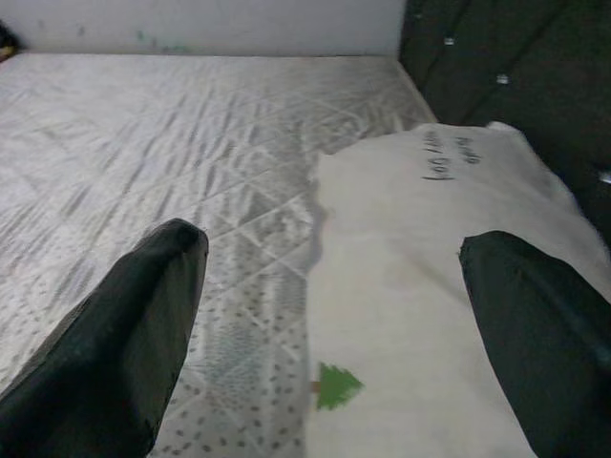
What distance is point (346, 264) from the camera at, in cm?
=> around 40.9 centimeters
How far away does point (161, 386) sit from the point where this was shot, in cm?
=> around 7.6 centimeters
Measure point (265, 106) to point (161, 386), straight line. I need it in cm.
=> around 98.0 centimeters
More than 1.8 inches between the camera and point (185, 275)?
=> yep
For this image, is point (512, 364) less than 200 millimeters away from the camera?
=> yep
